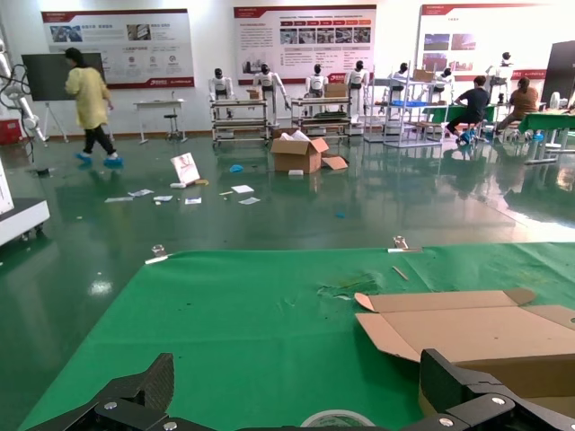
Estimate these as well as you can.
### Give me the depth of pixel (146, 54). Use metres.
About 5.51 meters

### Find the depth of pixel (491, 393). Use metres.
About 0.11 meters

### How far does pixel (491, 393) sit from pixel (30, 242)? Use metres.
About 3.10 meters

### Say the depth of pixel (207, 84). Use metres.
About 5.81 meters

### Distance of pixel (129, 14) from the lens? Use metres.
About 5.34 meters

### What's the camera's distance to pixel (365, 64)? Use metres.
About 5.76 meters

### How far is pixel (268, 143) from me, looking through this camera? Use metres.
About 5.64 meters

